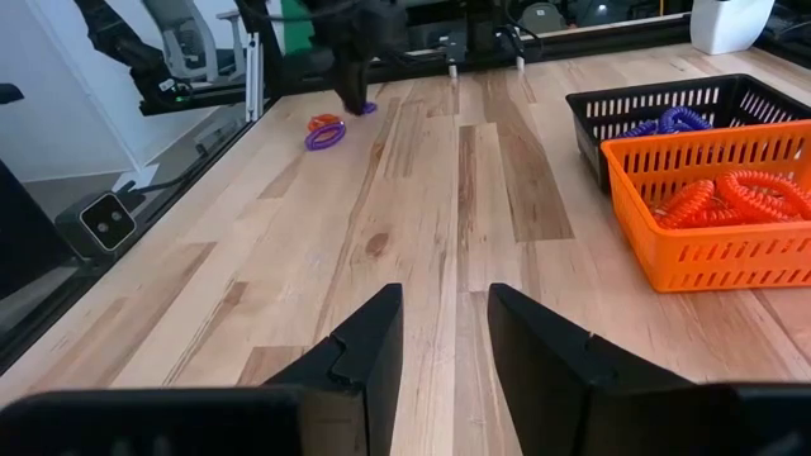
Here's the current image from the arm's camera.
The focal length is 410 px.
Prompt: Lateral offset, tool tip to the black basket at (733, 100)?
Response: From here, 273 mm right.

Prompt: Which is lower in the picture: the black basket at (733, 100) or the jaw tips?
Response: The jaw tips are lower in the picture.

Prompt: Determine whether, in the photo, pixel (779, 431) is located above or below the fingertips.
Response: Pixel (779, 431) appears below the fingertips in the photo.

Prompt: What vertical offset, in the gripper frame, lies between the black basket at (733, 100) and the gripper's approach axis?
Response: 36 mm up in the tool frame.

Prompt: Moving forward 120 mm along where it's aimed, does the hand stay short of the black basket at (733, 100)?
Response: yes

